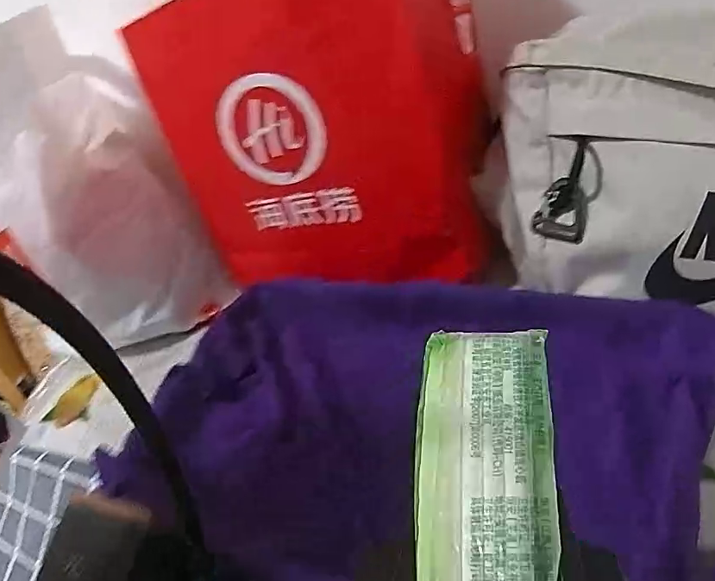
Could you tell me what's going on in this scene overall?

A green and white packet covered in small printed text is in front of a piece of purple fabric. Behind the fabric are a whitish plastic bag, a red bag with a round white logo and Chinese characters, and a pale bag with a black Nike logo. A dark curved strip crosses the left side, near a grey and white checked surface.

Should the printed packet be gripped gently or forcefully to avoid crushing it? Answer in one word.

Gently

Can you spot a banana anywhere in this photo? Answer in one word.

No

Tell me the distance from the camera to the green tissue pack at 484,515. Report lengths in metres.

~0.078 m

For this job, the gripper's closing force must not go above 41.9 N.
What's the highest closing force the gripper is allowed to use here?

The highest allowed closing force is 41.9 N.

